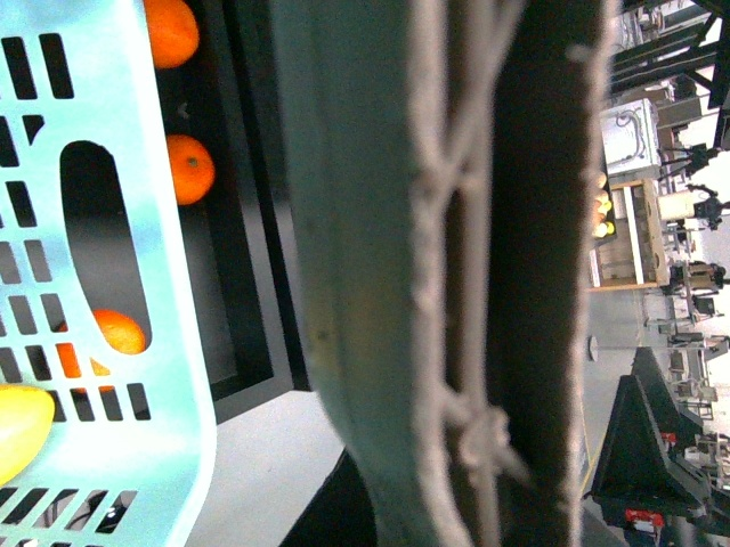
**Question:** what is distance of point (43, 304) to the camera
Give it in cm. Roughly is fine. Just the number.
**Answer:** 23

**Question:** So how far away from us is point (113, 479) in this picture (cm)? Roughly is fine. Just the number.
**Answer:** 23

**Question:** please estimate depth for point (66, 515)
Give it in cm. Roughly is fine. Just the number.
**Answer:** 22

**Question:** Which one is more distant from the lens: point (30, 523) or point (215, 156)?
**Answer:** point (215, 156)

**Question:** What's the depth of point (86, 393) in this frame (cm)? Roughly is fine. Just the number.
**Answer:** 24

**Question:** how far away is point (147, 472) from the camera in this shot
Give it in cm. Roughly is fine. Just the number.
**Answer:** 22

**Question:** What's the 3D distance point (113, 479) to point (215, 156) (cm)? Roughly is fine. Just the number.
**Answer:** 37

